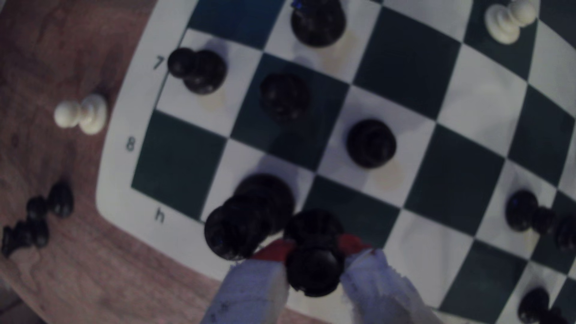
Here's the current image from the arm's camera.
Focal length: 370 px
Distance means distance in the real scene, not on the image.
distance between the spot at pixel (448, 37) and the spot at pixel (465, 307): 0.122 meters
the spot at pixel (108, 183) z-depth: 0.154 meters
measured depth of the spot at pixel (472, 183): 0.141 meters
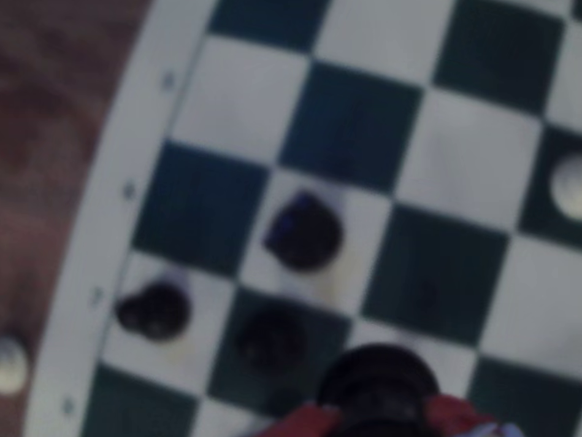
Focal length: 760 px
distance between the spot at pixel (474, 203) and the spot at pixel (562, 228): 0.028 meters
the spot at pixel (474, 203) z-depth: 0.222 meters
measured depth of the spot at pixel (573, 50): 0.222 meters
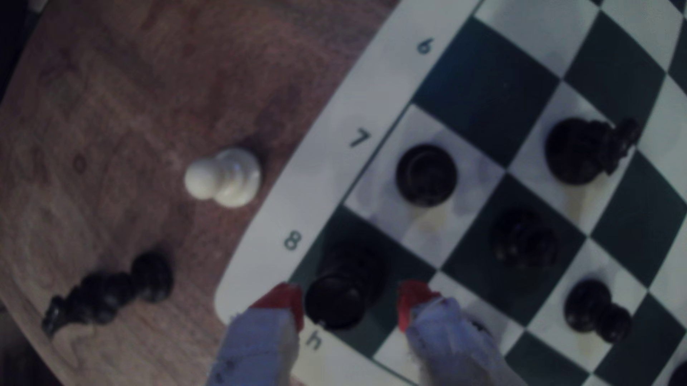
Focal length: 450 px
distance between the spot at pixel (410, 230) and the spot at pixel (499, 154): 0.037 meters
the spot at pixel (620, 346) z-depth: 0.130 meters
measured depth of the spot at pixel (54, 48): 0.152 meters
